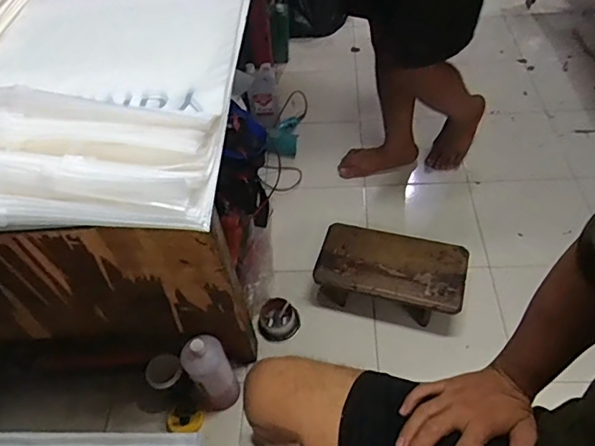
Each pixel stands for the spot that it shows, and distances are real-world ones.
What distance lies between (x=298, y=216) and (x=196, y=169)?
105.8 centimetres

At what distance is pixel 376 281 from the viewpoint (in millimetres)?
1175

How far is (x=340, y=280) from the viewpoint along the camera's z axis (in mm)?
1174

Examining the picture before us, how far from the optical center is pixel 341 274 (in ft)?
3.878

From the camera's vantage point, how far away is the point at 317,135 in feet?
5.692

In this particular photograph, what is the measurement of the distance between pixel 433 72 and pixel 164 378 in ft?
3.226

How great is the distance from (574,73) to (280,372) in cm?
173.0

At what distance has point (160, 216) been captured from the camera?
1.384 ft

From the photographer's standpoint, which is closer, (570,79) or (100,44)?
(100,44)

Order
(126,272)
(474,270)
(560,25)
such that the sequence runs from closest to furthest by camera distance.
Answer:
(126,272)
(474,270)
(560,25)

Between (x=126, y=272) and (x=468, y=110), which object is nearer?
(x=126, y=272)

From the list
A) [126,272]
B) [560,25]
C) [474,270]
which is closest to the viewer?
[126,272]

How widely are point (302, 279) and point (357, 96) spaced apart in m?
0.904

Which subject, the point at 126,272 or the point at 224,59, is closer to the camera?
the point at 224,59

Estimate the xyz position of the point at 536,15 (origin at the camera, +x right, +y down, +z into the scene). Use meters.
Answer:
(1.052, -0.915, 2.221)

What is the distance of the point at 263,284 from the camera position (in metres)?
1.264

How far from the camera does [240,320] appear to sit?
0.996 m

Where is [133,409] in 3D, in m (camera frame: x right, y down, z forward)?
(-0.367, 0.420, 1.136)

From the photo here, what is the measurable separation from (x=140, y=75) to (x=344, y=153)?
1.155 meters

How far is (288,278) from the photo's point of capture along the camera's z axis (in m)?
1.279

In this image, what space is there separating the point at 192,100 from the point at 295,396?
35.5cm

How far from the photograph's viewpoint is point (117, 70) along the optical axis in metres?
0.585

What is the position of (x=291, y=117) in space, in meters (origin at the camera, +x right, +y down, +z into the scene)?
(-0.022, -0.363, 1.744)
